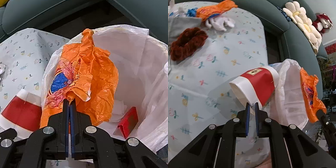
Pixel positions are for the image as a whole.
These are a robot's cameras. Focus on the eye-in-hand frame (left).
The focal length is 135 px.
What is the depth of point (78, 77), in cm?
14.5
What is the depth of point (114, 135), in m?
0.316
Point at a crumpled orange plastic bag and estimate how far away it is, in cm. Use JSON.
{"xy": [86, 72], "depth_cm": 14.8}
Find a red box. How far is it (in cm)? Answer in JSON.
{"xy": [128, 122], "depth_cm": 31.8}
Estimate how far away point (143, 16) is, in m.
0.436
